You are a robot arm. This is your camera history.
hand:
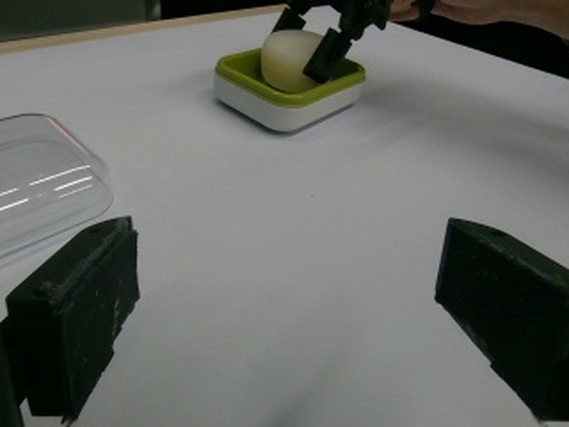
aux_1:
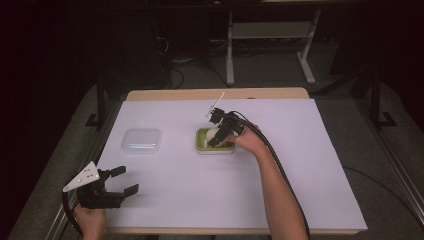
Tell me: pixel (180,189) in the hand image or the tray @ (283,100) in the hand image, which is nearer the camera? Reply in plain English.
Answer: Pixel (180,189) in the hand image is closer to the camera.
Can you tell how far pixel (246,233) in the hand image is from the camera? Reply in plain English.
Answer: About 23.6 cm from the camera.
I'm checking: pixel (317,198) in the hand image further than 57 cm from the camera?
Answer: No
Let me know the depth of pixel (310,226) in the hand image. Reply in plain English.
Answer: Around 25.2 cm.
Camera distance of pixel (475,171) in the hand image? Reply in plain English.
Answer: Estimated at 34.4 cm.
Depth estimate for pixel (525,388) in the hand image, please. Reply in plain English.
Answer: Estimated at 7.7 cm.
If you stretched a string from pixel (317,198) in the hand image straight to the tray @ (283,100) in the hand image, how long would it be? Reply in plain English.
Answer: About 8.9 cm apart.
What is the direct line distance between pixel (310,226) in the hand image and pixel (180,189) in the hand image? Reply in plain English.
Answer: Roughly 9.0 cm.
